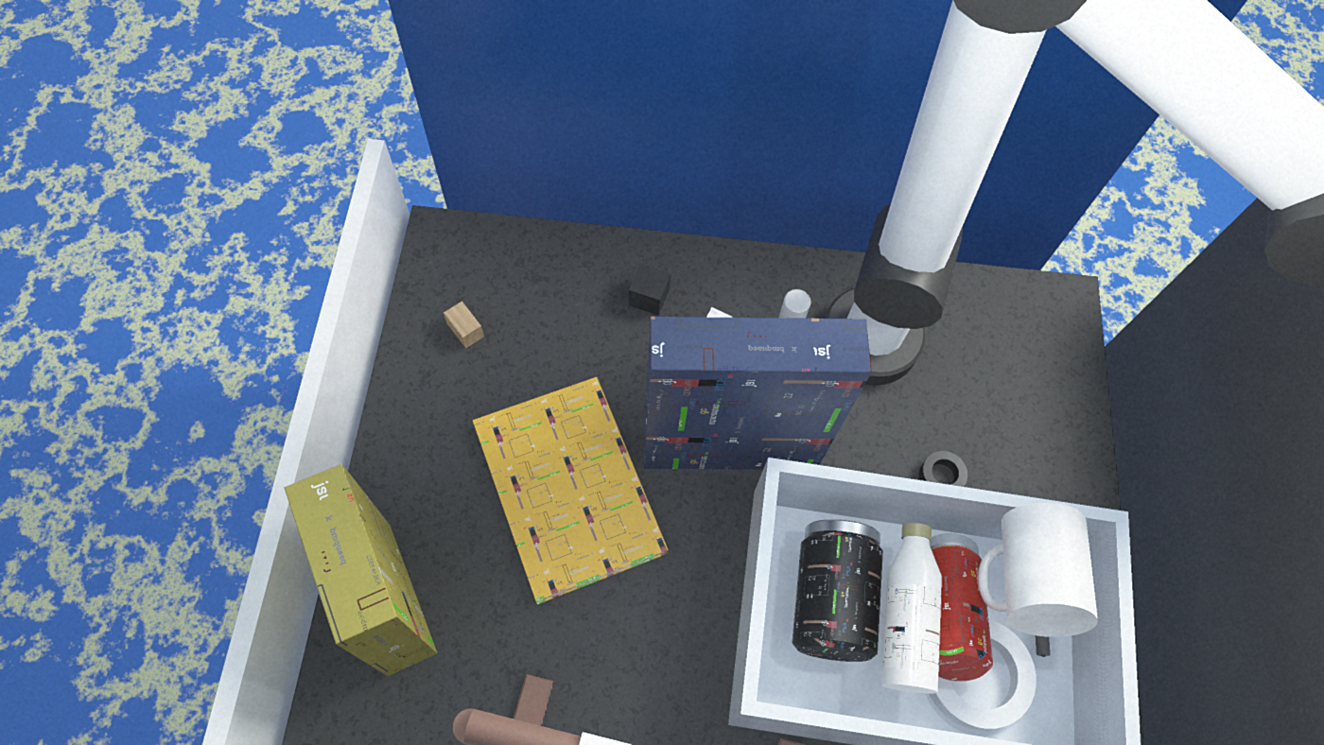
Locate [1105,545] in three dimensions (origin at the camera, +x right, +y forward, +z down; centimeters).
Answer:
(46.9, 104.6, 18.3)

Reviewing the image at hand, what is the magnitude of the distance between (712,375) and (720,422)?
118 millimetres

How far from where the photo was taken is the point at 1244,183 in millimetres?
762

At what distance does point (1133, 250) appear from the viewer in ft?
7.40

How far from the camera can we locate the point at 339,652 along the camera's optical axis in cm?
106.0

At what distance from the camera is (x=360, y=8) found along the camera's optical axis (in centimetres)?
246.3

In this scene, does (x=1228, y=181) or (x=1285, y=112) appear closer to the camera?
(x=1285, y=112)

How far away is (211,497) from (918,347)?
4.692 ft

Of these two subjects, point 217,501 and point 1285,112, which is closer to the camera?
point 1285,112

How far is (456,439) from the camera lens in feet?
3.82

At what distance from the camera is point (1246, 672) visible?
3.468 ft

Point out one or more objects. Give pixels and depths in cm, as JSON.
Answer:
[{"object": "book", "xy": [568, 490], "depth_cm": 112.6}, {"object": "block", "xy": [649, 288], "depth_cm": 121.2}]

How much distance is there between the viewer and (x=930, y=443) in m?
1.19

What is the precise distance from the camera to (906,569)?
0.99m

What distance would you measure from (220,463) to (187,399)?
0.17 m

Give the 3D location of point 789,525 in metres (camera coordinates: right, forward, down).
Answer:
(0.146, 1.134, 0.176)

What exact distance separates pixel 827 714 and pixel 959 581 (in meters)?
0.21

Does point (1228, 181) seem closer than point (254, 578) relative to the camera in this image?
No
